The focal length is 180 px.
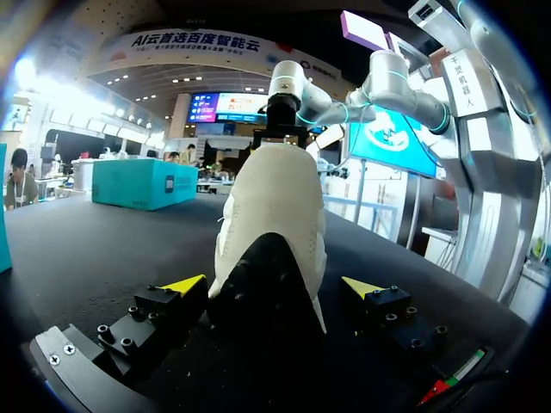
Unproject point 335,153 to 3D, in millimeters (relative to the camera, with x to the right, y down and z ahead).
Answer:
(2169, -2023, 5970)

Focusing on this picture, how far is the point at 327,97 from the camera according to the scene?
482 millimetres

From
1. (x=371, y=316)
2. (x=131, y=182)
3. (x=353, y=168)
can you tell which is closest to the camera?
(x=371, y=316)

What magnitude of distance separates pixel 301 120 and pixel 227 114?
23.247 ft

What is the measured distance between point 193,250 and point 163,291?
17.9 centimetres

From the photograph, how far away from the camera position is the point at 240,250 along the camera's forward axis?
8.3cm

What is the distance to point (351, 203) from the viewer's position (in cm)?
214.9

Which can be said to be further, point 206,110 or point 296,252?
point 206,110

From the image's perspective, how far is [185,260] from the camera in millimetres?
201

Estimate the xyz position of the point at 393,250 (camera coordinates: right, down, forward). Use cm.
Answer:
(25.6, 8.6, 32.5)

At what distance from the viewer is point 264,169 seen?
0.290 feet

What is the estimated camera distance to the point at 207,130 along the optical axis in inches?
250.42

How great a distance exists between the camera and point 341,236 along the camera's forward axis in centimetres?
41.9

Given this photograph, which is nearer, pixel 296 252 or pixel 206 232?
pixel 296 252

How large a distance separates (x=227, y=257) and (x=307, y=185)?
0.05m

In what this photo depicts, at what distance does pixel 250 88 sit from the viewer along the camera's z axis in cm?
617.0

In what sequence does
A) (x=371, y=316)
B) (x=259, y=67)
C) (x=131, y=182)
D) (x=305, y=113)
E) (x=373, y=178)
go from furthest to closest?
1. (x=259, y=67)
2. (x=373, y=178)
3. (x=305, y=113)
4. (x=131, y=182)
5. (x=371, y=316)

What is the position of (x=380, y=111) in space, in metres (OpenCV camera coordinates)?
(1.011, -0.947, 1.330)

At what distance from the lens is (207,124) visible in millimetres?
6338

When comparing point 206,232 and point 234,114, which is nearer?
point 206,232

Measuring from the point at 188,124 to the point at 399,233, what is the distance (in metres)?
7.53

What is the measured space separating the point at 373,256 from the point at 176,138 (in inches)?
291.62

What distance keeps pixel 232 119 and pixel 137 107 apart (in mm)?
4230
